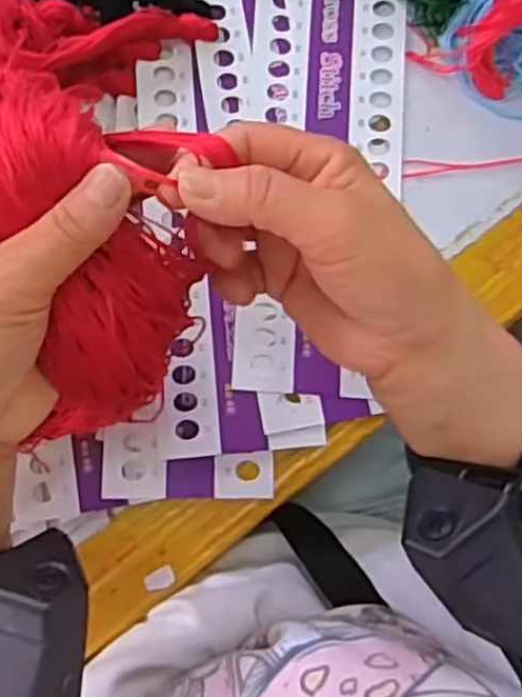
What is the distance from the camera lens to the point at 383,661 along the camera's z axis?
255mm

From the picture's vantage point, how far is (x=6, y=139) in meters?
0.228

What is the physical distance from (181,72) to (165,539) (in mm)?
244

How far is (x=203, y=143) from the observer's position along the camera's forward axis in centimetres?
24.8

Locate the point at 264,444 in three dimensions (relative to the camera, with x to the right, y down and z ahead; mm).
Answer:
(0, 44, 391)

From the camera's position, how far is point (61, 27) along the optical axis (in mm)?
371

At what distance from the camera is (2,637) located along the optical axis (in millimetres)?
228

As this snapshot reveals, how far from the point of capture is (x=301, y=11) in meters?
0.396

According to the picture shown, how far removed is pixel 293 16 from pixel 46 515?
295mm

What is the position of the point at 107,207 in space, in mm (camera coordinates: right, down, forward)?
(-50, -47, 236)

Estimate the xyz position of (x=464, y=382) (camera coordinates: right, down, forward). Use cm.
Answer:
(6.9, 0.9, 26.9)

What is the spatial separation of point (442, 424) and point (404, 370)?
0.027 meters

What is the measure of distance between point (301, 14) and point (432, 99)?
87 millimetres

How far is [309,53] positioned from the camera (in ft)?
1.305

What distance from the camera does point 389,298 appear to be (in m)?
0.246

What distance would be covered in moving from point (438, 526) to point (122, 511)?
19.0 cm

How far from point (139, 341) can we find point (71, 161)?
6.8 centimetres

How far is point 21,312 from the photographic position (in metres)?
0.222
